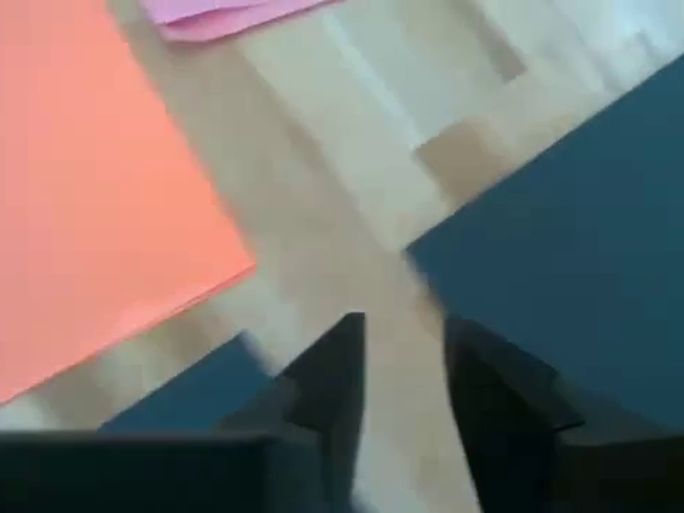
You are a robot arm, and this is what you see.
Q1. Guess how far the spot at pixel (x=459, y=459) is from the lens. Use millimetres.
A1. 175

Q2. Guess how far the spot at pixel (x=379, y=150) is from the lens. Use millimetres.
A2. 203

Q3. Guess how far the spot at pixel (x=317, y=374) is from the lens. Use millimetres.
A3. 70

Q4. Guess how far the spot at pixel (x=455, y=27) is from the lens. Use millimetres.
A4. 230

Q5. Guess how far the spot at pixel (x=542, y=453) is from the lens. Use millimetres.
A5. 59

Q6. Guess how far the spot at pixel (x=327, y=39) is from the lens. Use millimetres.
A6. 211

